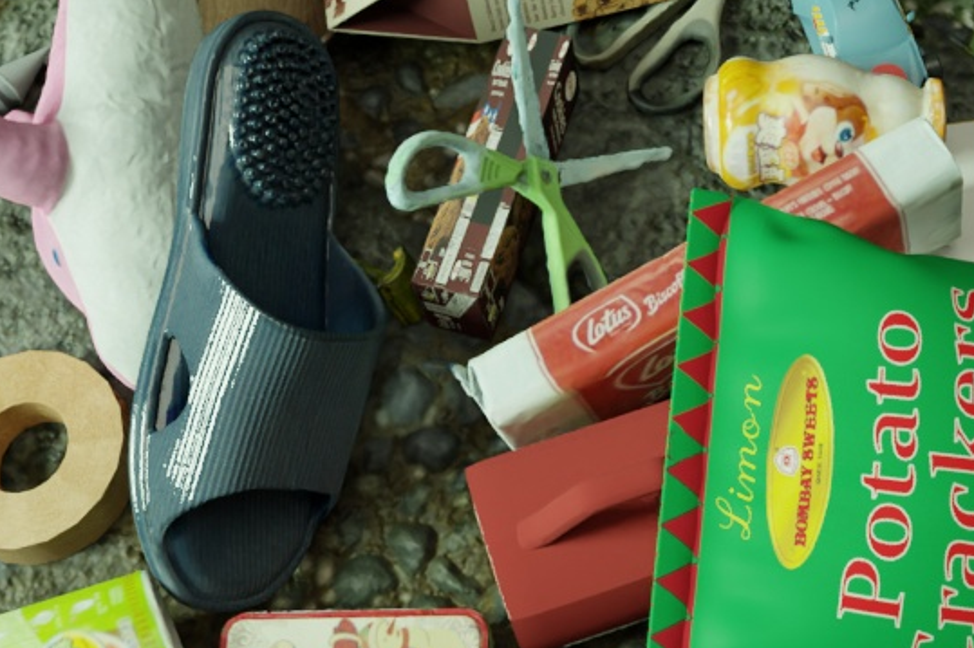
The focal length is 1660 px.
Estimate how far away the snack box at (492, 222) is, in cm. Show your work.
Opposite edges: (555, 29), (446, 330)
Real span ≈ 15.2 cm
Span in the image = √((555 - 446)² + (330 - 29)²) = 320 px
Depth = focal length · real span / span in the image = 1660 · 15.2 / 320 = 78.8 cm
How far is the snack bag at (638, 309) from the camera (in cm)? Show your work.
Opposite edges: (489, 419), (959, 167)
Real span ≈ 23.0 cm
Span in the image = √((959 - 489)² + (419 - 167)²) = 533 px
Depth = focal length · real span / span in the image = 1660 · 23.0 / 533 = 71.6 cm
